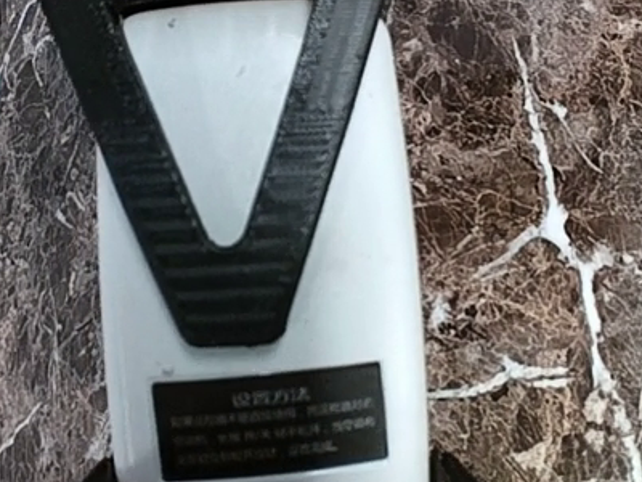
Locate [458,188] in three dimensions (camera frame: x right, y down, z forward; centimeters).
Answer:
(6.7, -2.4, 26.1)

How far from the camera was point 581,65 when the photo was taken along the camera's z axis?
24.9 cm

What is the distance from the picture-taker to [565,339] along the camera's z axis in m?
0.227

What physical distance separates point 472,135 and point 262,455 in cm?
21.7

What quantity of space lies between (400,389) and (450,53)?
9.22 inches

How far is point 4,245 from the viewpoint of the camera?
0.374 meters

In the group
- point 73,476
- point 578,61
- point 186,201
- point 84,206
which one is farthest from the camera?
point 84,206

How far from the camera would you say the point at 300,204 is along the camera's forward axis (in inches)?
3.13

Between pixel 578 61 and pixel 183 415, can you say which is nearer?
pixel 183 415

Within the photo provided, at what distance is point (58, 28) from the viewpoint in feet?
0.233

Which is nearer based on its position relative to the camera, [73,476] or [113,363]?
[113,363]

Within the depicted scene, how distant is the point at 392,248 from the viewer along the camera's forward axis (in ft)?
0.285

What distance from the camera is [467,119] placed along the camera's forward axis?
0.874 feet

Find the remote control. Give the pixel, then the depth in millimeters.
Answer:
(257,336), 81 millimeters

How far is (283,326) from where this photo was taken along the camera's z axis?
0.081 m

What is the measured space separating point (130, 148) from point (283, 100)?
24 millimetres

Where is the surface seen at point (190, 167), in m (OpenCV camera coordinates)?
(-0.019, -0.011, 0.080)

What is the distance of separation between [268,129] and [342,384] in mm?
41
